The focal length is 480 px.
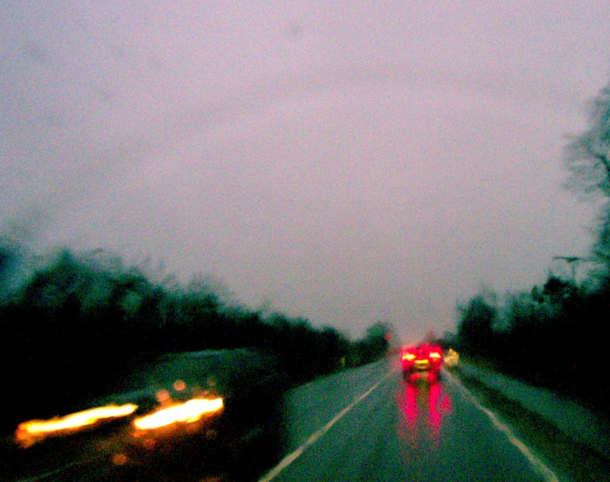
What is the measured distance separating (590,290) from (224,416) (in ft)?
138

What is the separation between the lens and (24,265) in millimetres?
28338

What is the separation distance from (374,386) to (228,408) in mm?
11266

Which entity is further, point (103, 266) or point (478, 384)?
point (103, 266)

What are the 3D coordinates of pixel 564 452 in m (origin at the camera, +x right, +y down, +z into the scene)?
(3.79, 3.01, 6.04)

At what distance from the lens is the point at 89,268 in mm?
32729

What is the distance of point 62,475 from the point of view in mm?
7130

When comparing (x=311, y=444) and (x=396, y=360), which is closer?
(x=311, y=444)

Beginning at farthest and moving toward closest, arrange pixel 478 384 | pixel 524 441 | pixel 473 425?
pixel 478 384 > pixel 473 425 > pixel 524 441

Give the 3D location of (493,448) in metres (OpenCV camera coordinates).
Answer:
(2.69, 2.91, 6.15)

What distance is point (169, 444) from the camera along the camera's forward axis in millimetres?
7449

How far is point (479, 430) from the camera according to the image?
7.58 metres

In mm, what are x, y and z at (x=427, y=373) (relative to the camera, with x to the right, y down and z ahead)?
(5410, 5689, 20217)

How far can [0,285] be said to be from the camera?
86.1 ft

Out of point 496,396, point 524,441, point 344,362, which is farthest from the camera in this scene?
point 344,362

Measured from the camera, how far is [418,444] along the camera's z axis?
6729 mm

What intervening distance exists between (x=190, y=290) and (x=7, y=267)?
22.5m

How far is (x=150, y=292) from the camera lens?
3417cm

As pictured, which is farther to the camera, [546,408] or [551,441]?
[546,408]

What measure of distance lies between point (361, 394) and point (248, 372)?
5373mm

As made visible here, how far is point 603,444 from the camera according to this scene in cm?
654

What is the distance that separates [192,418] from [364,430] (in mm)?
3019

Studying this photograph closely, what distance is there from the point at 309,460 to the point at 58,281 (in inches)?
997
